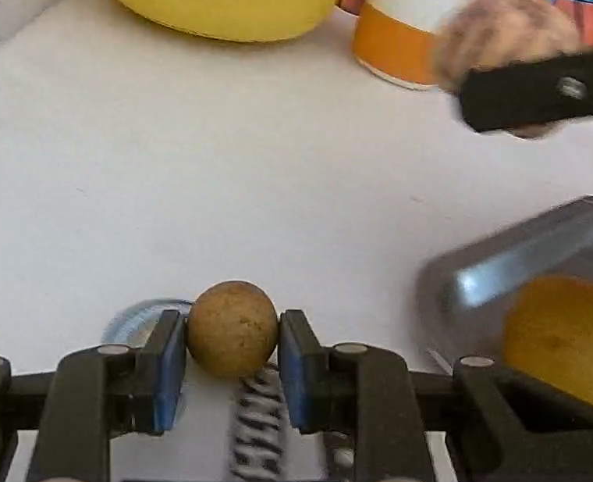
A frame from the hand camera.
Taking depth into account, what's the distance between the small round brown fruit seen at column 232, row 329 and the white table seen at column 71, row 175? No need to be exact.

113 mm

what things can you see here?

a gripper, a round brown object, a metal tray with something orange-yellow in it, a yellow object, an orange and white container, a blurry brownish lump and a patterned black and white strip.

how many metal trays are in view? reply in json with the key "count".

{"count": 1}

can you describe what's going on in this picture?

a gripper is pinching a small round brown thing above a white surface. a grey metal tray with something orange-yellow in it sits off to the right, and parts of a yellow object and an orange and white one show at the top. another dark piece of equipment with a blurry brownish lump by it pokes in from the upper right.

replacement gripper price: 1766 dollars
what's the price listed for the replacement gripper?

1766 dollars

